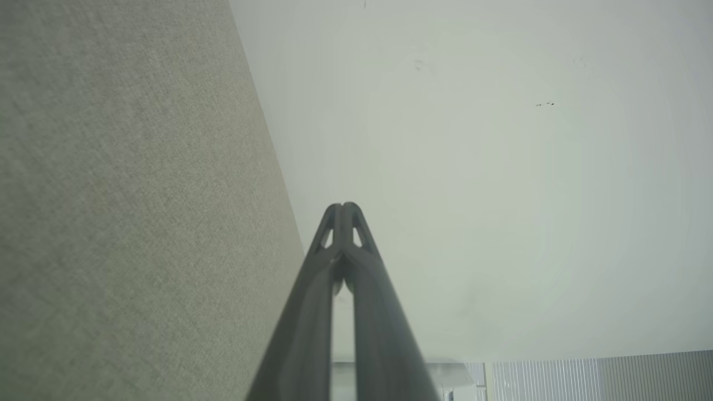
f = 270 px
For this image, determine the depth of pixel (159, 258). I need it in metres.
0.17 metres

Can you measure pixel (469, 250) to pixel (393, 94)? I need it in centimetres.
53 centimetres

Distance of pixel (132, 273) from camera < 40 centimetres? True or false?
true

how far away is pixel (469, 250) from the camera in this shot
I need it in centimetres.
81 centimetres

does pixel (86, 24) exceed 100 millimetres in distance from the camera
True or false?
true

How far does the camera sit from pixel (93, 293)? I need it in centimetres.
13 centimetres

